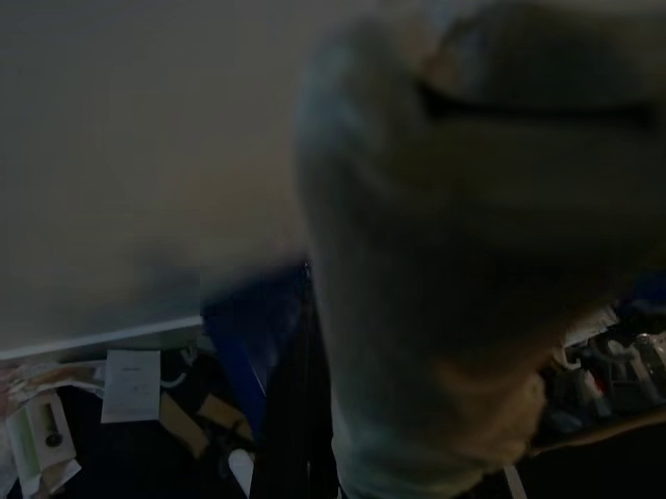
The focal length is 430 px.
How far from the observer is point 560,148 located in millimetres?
85

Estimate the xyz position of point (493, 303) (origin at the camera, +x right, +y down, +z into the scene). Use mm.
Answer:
(29, 11, 80)

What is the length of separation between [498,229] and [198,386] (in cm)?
77.2

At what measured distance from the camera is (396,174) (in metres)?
0.088

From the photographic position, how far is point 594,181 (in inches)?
3.21

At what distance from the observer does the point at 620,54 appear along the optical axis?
93mm

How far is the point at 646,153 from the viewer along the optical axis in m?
0.088

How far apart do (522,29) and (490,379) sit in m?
0.072

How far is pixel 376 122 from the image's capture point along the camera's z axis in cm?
10.1

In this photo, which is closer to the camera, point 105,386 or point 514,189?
point 514,189

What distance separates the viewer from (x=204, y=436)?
707mm

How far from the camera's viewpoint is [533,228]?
3.09 inches

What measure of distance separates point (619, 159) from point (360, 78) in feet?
0.206

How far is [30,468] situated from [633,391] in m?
0.949

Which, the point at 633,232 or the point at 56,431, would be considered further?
the point at 56,431

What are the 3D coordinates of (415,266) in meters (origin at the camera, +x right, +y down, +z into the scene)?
(0.015, 0.004, 0.082)

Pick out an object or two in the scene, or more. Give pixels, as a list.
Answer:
- blue pan (250, 344)
